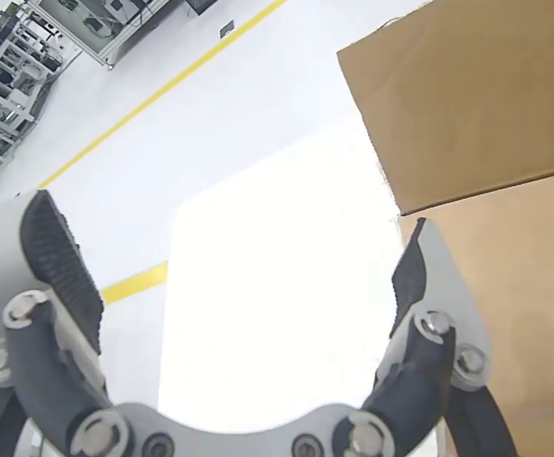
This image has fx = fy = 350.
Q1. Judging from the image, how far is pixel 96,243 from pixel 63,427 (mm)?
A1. 2216 millimeters

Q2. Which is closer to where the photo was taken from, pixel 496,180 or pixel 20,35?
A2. pixel 496,180

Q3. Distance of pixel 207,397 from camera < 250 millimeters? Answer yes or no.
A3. no

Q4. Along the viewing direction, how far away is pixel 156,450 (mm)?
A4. 63 millimeters

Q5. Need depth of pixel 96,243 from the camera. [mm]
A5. 2016 millimeters

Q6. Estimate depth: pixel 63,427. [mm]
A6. 62 millimeters

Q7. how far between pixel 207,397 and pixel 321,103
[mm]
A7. 1304 millimeters

